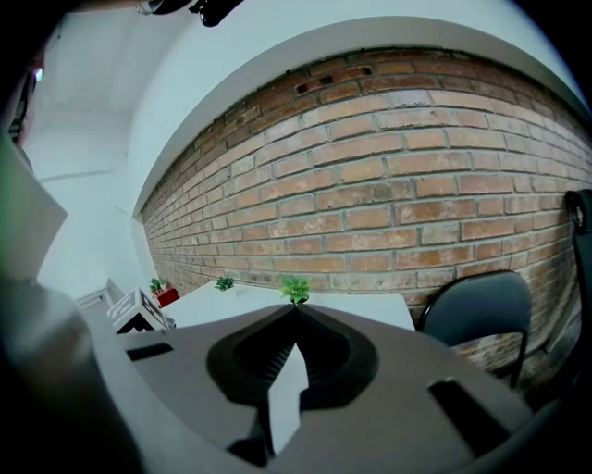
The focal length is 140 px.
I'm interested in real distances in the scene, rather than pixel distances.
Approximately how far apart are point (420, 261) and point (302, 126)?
46.9 centimetres

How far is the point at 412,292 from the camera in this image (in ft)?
0.976

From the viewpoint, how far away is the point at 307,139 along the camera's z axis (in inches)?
13.02

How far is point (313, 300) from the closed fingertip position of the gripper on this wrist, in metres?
0.315

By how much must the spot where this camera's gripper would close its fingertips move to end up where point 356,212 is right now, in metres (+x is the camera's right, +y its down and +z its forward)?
(0.154, -0.108, 0.218)

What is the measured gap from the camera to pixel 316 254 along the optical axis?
391mm

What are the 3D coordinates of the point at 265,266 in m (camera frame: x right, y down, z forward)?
(-0.108, 0.111, 0.478)

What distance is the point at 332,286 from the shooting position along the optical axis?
0.390 m

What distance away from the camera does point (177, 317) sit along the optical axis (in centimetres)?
34.6

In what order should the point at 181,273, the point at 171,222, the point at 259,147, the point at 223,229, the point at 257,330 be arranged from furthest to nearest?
1. the point at 181,273
2. the point at 171,222
3. the point at 223,229
4. the point at 259,147
5. the point at 257,330

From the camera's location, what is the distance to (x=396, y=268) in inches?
12.13

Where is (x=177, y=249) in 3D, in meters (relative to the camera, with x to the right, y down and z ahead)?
(-0.836, 0.103, 0.799)

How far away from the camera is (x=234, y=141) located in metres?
0.424

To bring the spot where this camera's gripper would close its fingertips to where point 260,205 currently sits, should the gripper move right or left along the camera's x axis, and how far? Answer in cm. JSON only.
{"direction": "left", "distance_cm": 11.0}

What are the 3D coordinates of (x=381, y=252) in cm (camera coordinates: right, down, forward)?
(21.3, 4.4, 31.7)

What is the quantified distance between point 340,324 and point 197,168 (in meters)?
0.766

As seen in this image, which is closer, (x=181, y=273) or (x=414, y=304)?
(x=414, y=304)

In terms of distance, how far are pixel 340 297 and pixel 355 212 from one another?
239 mm

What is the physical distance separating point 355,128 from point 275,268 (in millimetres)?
472

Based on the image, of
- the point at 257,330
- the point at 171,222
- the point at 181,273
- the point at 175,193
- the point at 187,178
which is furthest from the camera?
the point at 181,273

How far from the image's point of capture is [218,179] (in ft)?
1.607

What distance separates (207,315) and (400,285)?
0.574 meters

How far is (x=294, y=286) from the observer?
33.3 centimetres

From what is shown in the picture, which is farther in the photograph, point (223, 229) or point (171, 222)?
point (171, 222)

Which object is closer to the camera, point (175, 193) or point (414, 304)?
point (414, 304)

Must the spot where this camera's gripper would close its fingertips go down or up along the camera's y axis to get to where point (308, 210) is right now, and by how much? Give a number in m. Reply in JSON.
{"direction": "up", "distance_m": 0.118}

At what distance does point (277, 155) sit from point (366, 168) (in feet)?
0.817
